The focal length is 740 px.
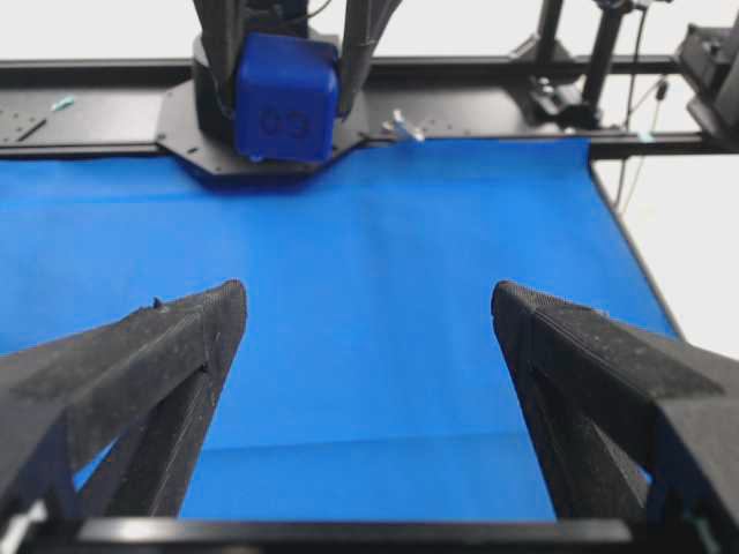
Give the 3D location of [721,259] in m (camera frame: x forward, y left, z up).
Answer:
(0.641, -0.317, 0.011)

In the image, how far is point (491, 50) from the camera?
93.6 cm

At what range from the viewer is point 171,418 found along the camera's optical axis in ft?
0.45

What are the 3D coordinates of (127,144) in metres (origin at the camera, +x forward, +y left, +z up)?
(0.700, 0.220, 0.121)

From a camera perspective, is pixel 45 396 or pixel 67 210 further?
pixel 67 210

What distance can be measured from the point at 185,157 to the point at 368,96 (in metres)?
0.24

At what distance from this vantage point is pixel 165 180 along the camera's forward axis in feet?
2.23

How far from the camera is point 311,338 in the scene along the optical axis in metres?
0.55

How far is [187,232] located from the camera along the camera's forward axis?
24.81 inches

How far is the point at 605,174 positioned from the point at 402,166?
0.663 ft

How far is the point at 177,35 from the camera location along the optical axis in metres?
0.93

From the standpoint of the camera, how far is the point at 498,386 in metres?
0.53

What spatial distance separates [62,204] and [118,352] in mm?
587

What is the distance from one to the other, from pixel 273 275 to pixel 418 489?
21.9cm

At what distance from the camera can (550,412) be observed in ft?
0.44

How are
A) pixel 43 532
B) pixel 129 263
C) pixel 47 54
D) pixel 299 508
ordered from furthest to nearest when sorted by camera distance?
pixel 47 54 → pixel 129 263 → pixel 299 508 → pixel 43 532

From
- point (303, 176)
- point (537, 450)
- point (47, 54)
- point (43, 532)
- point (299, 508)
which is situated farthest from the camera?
point (47, 54)

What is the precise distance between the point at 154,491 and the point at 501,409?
415mm

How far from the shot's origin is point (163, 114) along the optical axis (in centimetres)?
71.8

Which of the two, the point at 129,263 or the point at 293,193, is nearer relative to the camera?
the point at 129,263

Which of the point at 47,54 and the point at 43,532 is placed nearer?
the point at 43,532

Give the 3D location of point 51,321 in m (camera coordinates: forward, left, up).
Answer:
(0.553, 0.231, -0.038)

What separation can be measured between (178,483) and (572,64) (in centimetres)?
83.9
